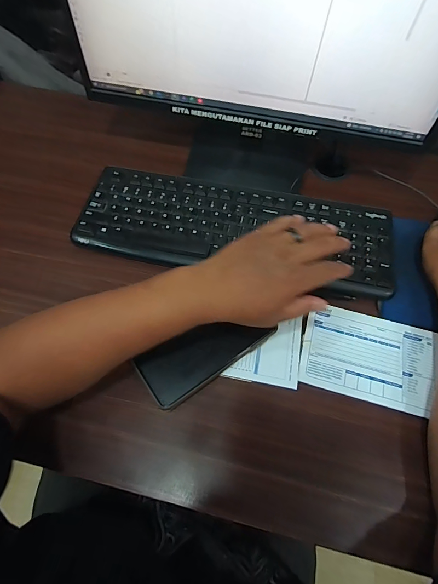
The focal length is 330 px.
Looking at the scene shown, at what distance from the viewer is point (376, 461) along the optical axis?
34.9cm

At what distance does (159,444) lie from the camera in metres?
0.355

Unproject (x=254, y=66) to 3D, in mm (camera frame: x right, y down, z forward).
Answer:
(45, -284, 419)

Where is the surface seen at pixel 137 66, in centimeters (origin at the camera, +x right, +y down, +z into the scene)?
(-11.3, -31.0, 45.7)

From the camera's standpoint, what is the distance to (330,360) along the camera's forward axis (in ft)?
1.299

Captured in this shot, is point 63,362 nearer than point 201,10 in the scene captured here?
Yes

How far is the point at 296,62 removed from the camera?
0.409m

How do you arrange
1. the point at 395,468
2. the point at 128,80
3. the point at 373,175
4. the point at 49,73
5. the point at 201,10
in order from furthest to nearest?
1. the point at 49,73
2. the point at 373,175
3. the point at 128,80
4. the point at 201,10
5. the point at 395,468

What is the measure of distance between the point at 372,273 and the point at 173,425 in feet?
1.020

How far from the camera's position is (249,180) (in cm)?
52.3

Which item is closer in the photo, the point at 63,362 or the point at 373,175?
the point at 63,362

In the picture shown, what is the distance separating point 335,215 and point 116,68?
370 mm

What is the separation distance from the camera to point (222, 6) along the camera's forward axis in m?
0.377

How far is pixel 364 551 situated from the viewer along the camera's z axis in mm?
314

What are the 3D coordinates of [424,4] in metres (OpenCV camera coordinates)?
(0.211, -0.295, 0.341)

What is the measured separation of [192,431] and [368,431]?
191mm

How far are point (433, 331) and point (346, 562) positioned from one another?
915 millimetres

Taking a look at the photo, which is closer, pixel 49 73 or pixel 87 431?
pixel 87 431

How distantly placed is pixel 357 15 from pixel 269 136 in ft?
0.679

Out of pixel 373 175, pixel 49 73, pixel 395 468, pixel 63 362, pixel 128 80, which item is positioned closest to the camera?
pixel 63 362

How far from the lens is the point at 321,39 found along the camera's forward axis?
0.386 meters

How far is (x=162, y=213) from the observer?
0.476 m

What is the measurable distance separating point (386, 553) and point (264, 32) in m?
0.564
